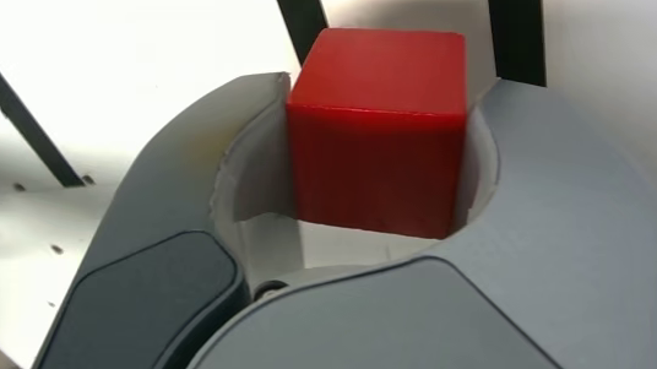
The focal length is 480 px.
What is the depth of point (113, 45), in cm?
23.3
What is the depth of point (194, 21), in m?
0.21
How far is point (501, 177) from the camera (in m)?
0.07
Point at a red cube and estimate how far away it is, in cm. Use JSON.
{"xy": [379, 99], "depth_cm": 10.5}
